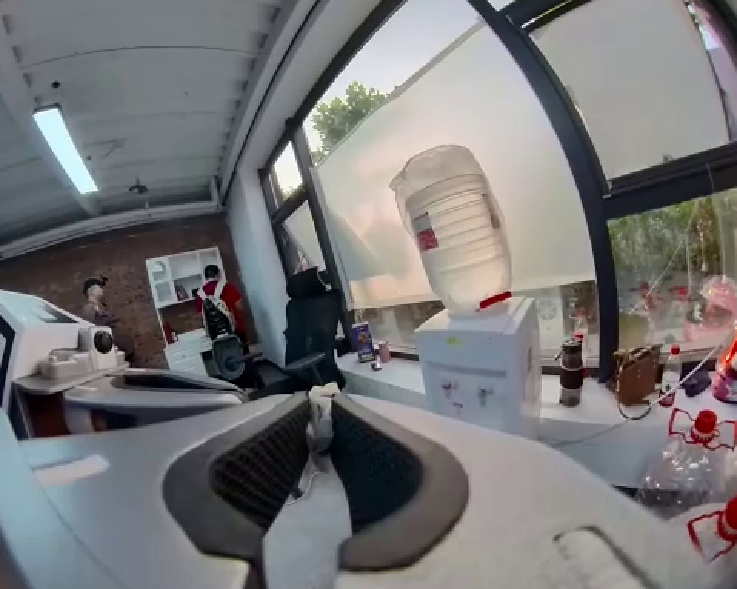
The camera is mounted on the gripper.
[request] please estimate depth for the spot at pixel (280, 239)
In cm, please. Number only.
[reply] 246.4
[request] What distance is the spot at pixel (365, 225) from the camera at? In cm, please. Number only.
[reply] 159.6
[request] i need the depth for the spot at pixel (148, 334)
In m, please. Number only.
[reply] 2.159
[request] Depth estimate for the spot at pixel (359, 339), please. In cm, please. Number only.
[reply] 166.5
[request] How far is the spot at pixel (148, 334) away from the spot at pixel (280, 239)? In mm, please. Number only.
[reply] 2175
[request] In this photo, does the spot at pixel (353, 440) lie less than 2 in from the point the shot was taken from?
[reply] nope
